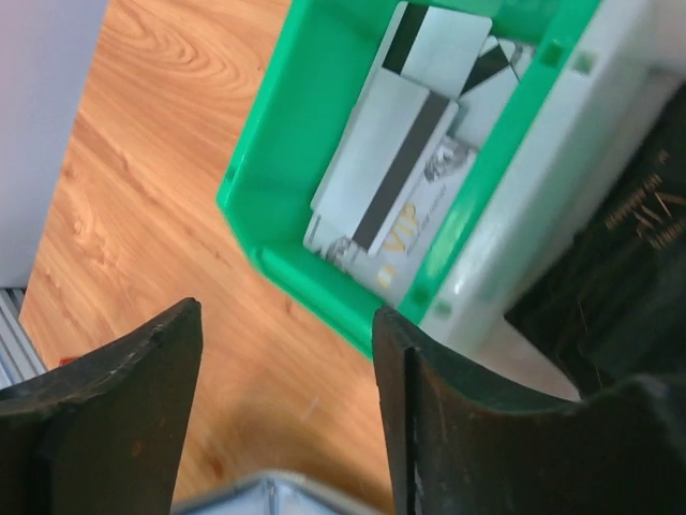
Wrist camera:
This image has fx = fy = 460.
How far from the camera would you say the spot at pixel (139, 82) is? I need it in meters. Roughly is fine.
0.39 meters
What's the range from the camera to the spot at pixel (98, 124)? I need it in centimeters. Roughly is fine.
43 centimeters
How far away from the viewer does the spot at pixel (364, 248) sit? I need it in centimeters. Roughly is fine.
25 centimeters
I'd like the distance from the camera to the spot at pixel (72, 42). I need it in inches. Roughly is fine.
18 inches
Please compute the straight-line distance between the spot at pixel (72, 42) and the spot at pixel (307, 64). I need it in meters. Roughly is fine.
0.38 meters
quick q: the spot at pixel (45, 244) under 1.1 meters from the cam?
yes
